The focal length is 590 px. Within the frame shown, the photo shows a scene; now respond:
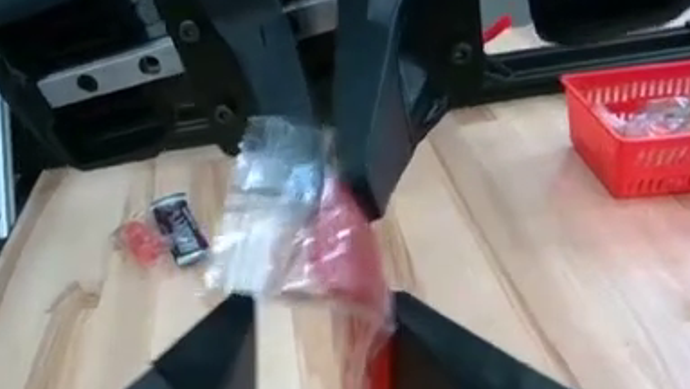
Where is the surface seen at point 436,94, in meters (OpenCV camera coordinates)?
(0.022, -0.025, 0.151)

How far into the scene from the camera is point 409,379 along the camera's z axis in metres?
0.089

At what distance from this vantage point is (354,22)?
4.63 inches

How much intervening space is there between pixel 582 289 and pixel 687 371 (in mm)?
73

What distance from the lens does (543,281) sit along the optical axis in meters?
0.386

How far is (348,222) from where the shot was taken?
0.316 feet

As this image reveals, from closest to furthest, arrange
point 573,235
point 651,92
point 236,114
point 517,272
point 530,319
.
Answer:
1. point 236,114
2. point 530,319
3. point 517,272
4. point 573,235
5. point 651,92

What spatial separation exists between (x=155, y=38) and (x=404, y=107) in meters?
0.082

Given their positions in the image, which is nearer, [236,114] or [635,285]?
[236,114]

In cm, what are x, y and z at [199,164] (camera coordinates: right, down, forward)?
(-13.8, -2.8, 54.3)

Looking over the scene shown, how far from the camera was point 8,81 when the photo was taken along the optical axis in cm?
15.5

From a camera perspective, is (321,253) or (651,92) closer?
(321,253)

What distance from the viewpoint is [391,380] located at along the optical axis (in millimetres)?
97

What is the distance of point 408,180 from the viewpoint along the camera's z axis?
493mm

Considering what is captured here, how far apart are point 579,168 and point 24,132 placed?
1.611 feet

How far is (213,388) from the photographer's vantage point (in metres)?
0.067

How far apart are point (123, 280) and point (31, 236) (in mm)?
117

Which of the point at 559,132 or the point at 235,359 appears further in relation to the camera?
the point at 559,132

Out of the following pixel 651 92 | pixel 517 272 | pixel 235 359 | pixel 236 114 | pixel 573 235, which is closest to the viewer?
pixel 235 359

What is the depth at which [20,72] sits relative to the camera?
0.514 feet

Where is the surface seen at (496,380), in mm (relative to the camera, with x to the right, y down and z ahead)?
(18, 23, 72)

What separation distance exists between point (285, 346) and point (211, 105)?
0.228m
